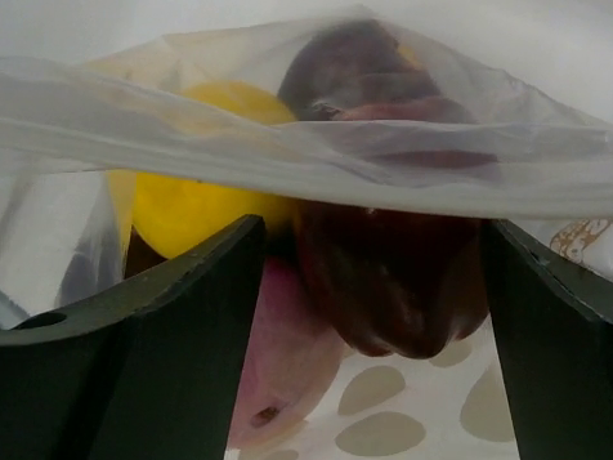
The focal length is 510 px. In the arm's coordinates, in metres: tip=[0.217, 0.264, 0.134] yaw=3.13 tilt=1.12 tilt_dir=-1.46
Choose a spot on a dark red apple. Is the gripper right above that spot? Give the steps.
Dark red apple: at (384, 287)
Where the gripper would land: (373, 225)
Offset right in the picture ≈ 0.003 m
Offset up in the picture ≈ -0.018 m
Picture right, in the arm's axes = (cos(yaw), sin(yaw)) = (cos(3.13), sin(3.13)) = (-1.000, 0.012)
Picture up, in the arm's axes = (-sin(yaw), cos(yaw)) = (-0.012, -1.000)
Move = offset right × picture right + offset up × picture up = 0.003 × (-1.000, 0.012) + (-0.018) × (-0.012, -1.000) = (-0.003, 0.018) m
Goal = tip + move = (0.217, 0.264) + (-0.003, 0.018) = (0.214, 0.282) m
Distance to move = √((-0.003)² + 0.018²) = 0.018 m
Lined up (within 0.02 m)? 0.018 < 0.02, so yes
